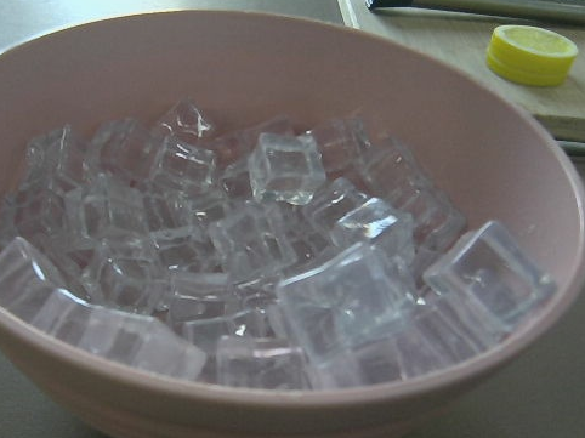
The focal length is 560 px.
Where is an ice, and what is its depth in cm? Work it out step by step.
Pixel: (288, 174)
Endpoints: (249, 168), (323, 170)
Size in the image = sqrt((323 - 249)^2 + (170 - 168)^2) = 74 px
Physical size: about 3.1 cm
Distance from the camera = focal length * physical size / size in the image = 560 * 3.1 / 74 = 23.5 cm
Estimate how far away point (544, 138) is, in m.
0.19
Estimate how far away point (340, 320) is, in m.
0.16
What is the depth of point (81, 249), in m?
0.20
